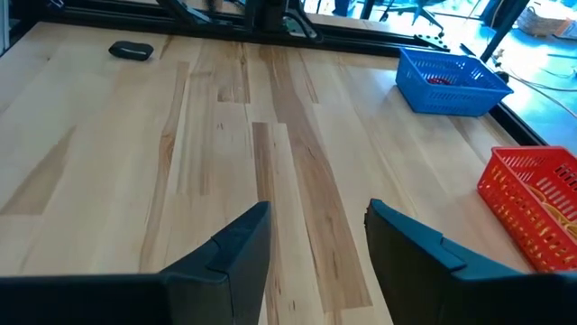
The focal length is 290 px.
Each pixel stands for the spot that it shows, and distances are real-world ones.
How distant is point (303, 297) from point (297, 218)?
0.242 ft

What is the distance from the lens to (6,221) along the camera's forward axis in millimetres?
234

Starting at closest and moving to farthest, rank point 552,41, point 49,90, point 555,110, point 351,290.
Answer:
1. point 351,290
2. point 49,90
3. point 555,110
4. point 552,41

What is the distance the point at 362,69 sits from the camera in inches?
20.77

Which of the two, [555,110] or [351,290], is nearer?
[351,290]

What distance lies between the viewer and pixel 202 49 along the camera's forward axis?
47.9cm

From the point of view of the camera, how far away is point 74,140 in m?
0.30

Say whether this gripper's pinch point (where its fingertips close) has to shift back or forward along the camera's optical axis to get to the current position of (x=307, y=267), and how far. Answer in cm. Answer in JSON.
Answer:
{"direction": "forward", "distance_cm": 14.4}

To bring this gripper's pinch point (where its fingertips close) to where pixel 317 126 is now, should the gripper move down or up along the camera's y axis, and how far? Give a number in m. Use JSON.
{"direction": "up", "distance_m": 0.066}

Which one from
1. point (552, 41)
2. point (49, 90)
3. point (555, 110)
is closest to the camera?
point (49, 90)

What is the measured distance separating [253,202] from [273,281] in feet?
0.26

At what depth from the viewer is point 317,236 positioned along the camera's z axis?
0.906 feet

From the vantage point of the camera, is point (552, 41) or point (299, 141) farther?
point (552, 41)

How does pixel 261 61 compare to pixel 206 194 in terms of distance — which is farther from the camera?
pixel 261 61

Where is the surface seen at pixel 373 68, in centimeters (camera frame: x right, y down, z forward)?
(14.5, -17.4, 53.8)

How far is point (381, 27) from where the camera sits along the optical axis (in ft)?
2.15

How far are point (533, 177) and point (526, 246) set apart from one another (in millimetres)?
118

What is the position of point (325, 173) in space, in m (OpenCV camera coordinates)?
(0.035, 0.012, 0.334)

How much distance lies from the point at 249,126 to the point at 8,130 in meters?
0.25

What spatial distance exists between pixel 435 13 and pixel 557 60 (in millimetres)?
1472

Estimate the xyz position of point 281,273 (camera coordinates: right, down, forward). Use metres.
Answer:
(-0.011, 0.092, 0.246)

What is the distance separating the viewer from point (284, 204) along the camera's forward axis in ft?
0.97

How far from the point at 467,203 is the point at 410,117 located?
0.521 feet

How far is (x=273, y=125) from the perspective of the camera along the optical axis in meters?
0.38

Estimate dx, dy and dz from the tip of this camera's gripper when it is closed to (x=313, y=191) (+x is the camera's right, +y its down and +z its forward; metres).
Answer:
(0.009, 0.012, 0.203)

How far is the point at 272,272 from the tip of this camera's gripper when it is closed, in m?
0.16

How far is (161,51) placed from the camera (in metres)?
0.45
